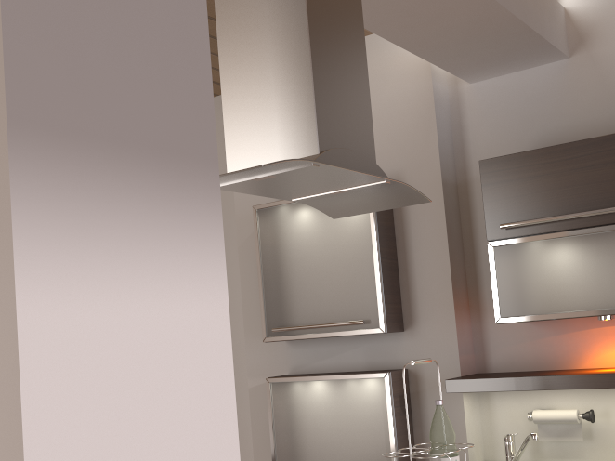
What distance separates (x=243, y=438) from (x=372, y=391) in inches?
39.1

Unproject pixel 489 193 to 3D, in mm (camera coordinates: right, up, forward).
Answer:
(655, 131, 3009)

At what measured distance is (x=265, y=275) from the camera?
3552 millimetres

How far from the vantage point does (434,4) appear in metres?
2.56

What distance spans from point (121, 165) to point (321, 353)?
2509mm

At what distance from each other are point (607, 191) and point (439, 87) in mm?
894

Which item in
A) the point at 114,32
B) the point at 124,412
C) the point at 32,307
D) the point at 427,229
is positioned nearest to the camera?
the point at 32,307

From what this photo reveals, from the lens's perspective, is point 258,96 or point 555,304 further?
point 555,304

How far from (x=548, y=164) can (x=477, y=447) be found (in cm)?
114

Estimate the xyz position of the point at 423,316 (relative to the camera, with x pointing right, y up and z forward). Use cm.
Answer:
(46, -34, 330)

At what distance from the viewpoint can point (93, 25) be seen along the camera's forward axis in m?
1.14

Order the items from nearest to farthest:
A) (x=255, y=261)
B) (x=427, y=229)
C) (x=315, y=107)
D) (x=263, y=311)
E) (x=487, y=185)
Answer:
1. (x=315, y=107)
2. (x=487, y=185)
3. (x=427, y=229)
4. (x=263, y=311)
5. (x=255, y=261)

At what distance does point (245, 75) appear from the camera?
73.1 inches

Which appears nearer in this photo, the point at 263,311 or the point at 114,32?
the point at 114,32

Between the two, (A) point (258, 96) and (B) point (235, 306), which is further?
(B) point (235, 306)

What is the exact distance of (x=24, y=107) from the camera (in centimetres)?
102

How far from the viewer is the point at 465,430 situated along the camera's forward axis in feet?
10.4

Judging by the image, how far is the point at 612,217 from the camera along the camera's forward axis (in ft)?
9.08

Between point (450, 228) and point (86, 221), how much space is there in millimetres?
2381

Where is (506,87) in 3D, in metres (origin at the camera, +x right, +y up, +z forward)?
(0.79, 0.56, 3.33)

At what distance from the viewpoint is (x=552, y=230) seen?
113 inches

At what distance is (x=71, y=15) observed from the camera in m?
1.11

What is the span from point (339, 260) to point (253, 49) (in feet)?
5.28
